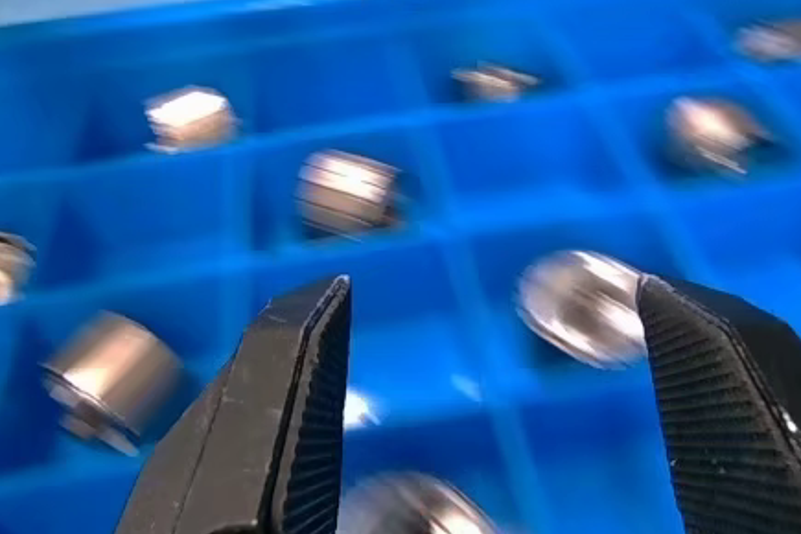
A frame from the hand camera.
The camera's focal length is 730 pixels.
What is the 3D position of the shiny silver roller relative to the camera, given as x, y, z in centimeters with axes x right, y down, z forward? Answer: (-6.6, 3.5, 16.2)
